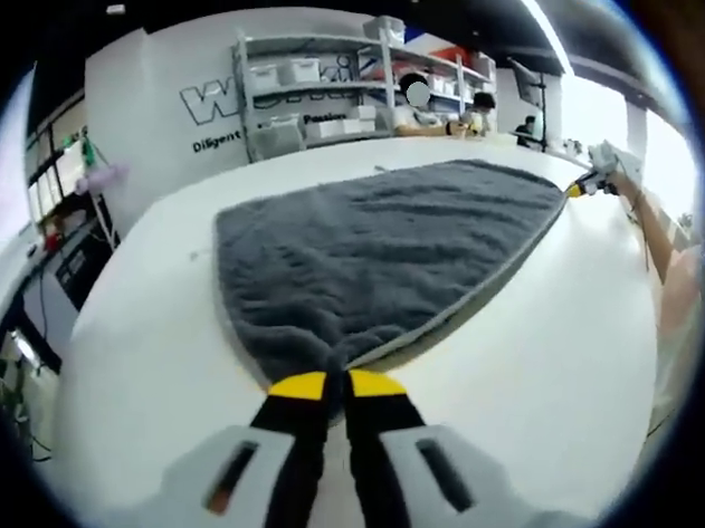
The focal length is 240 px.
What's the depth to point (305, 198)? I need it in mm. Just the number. 339
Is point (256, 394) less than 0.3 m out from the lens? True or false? true
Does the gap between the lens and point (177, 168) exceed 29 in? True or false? true
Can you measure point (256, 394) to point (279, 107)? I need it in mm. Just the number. 2779
